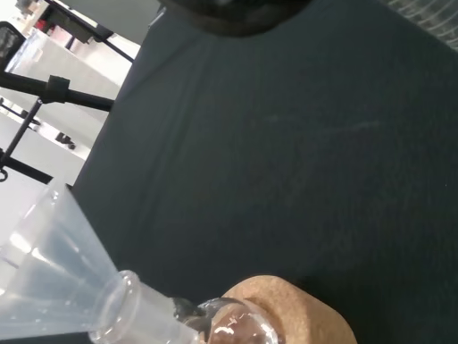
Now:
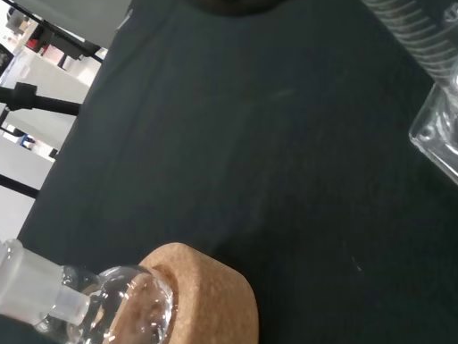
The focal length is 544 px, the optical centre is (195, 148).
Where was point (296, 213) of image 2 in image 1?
[398, 256]
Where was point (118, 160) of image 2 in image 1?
[166, 167]
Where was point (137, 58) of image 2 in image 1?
[179, 61]
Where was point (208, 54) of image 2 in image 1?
[268, 68]
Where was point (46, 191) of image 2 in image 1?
[82, 189]
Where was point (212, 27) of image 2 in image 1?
[271, 40]
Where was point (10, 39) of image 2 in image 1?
[19, 19]
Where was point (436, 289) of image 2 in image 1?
out of view
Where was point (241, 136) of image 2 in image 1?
[319, 163]
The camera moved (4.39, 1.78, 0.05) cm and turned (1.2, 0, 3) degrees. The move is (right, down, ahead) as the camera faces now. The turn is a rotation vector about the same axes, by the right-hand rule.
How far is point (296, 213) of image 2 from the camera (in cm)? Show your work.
Match in image 1: (398, 256)
Lens distortion: small
Without the rotation = (398, 256) rotated by (-1.2, 0, -3) degrees = (405, 257)
Parallax in x = 405 - 296 = 109 px
Pixels from centre = 405 - 195 = 210 px
Depth = (focal length * move right - pixels from centre * move ahead) / parallax = (544 * 4.39 - 210 * 0.05) / 109 = (2388.16 - 10.5) / 109 = 2377.66 / 109 = 21.8 cm
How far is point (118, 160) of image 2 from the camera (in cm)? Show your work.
Match in image 1: (166, 167)
Lens distortion: small
Without the rotation = (166, 167) rotated by (-1.2, 0, -3) degrees = (167, 180)
Parallax in x = 167 - 118 = 49 px
Pixels from centre = 167 - 195 = -28 px
Depth = (focal length * move right - pixels from centre * move ahead) / parallax = (544 * 4.39 - (-28) * 0.05) / 49 = (2388.16 - (-1.4)) / 49 = 2389.56 / 49 = 48.8 cm
